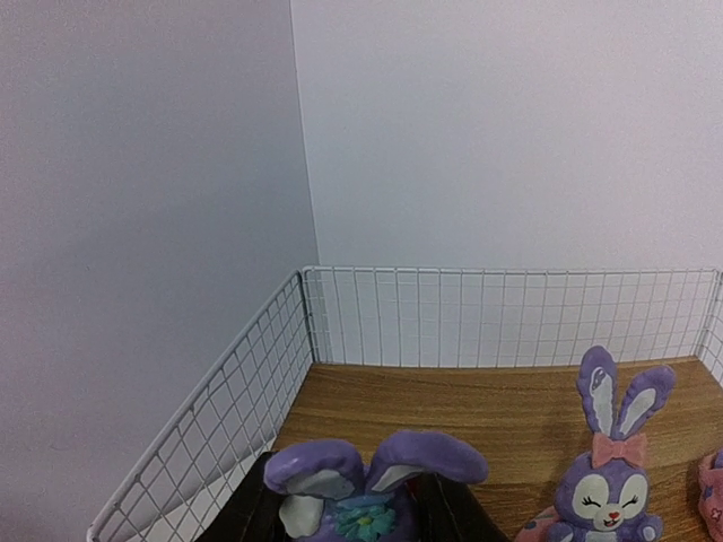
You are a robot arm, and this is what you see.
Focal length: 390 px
**Question:** What's the 3D distance the spot at pixel (646, 244) to the spot at pixel (137, 75)? Answer in a sentence.
**Answer:** It's about 68.8 cm.

**Question:** Estimate the distance from the camera to the spot at pixel (537, 155). Tell me briefly.
**Answer:** Around 43.7 cm.

**Question:** Using depth, how far is the spot at pixel (310, 244) from the spot at pixel (537, 155)? Answer in a sentence.
**Answer:** It comes to 45.4 cm.

**Question:** Report the depth value at the spot at pixel (137, 75). Tell me briefly.
**Answer:** 41.9 cm.

**Question:** The spot at pixel (128, 241) — depth? Answer in a sentence.
**Answer:** The camera is 46.4 cm from the spot at pixel (128, 241).

